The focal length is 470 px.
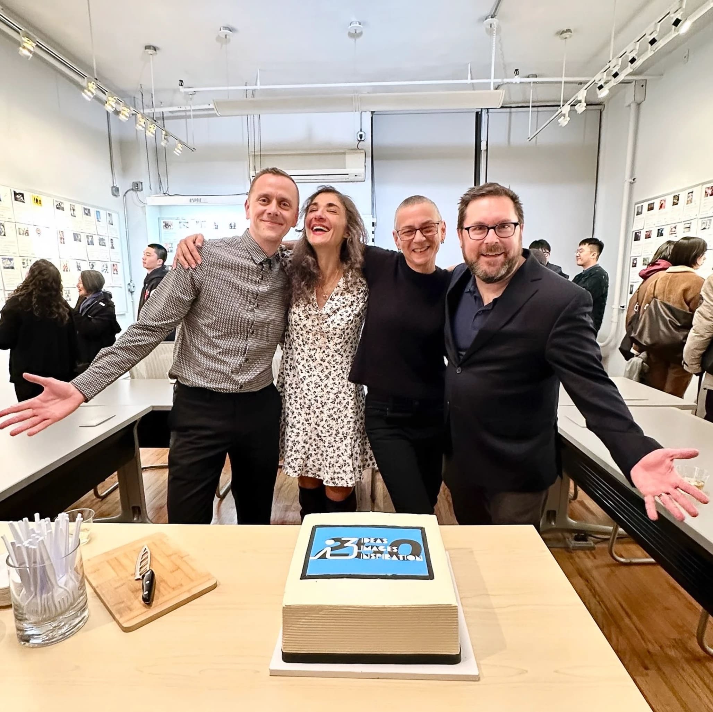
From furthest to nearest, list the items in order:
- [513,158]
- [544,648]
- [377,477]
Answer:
[513,158] > [377,477] > [544,648]

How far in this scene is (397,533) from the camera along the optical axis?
2.90 feet

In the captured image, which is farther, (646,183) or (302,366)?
(646,183)

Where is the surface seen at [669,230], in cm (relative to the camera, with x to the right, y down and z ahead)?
(321, -128, 482)

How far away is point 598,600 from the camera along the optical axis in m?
2.13

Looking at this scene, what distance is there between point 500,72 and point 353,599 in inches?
238

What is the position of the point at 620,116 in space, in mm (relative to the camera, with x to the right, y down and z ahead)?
(3197, -2891, 5695)

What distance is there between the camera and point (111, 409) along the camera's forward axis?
234cm

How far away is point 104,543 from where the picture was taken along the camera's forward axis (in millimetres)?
1077

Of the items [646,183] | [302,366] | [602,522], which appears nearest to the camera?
[302,366]

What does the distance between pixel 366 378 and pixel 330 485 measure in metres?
0.45

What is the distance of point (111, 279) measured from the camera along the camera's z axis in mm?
5840

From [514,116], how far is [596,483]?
18.5 ft

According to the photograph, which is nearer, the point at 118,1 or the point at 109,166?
the point at 118,1

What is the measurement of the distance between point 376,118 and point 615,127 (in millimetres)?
2967

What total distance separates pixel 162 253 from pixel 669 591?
497 cm

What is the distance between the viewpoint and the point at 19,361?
11.3ft

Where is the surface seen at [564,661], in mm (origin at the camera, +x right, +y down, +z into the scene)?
(330, 484, 748)

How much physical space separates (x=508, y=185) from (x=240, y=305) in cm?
555

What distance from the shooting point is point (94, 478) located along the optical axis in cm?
210

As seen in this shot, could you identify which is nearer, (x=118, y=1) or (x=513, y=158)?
(x=118, y=1)

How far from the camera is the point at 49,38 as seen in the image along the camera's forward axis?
14.6ft

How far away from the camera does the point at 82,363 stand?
12.7 ft
